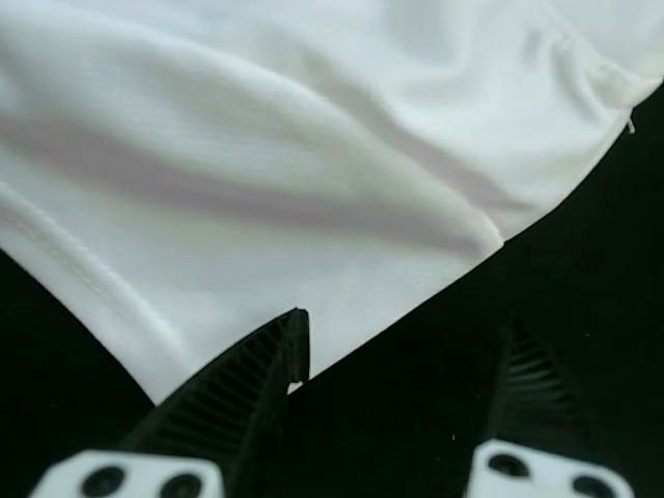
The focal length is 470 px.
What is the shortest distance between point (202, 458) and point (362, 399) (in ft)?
0.223

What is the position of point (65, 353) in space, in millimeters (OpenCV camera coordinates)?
(-81, 30, 137)

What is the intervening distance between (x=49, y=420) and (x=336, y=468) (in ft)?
0.289

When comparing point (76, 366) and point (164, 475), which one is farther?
point (76, 366)

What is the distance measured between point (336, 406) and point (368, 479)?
27 mm

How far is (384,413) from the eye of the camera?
0.146m

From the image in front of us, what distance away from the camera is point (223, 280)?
0.138 meters

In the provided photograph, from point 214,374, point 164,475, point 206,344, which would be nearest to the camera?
point 164,475

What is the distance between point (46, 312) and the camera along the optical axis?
134 mm

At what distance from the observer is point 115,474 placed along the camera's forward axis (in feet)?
0.243

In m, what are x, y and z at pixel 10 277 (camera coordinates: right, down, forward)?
(-0.094, 0.008, 0.132)

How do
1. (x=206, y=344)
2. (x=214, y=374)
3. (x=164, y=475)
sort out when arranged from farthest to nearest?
1. (x=206, y=344)
2. (x=214, y=374)
3. (x=164, y=475)

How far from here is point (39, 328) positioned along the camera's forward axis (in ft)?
0.444

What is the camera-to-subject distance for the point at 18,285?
5.23 inches

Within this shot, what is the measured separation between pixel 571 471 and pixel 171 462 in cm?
6.4

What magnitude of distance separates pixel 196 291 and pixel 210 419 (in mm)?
53

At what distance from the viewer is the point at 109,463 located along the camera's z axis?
75 millimetres

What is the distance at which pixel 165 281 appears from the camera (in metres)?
0.136

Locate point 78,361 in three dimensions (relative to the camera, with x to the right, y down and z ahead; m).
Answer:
(-0.078, 0.033, 0.137)

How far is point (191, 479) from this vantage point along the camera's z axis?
0.244 ft

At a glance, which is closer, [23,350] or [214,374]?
[214,374]

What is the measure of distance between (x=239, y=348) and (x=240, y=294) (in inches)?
1.13

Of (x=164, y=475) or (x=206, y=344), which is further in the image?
(x=206, y=344)
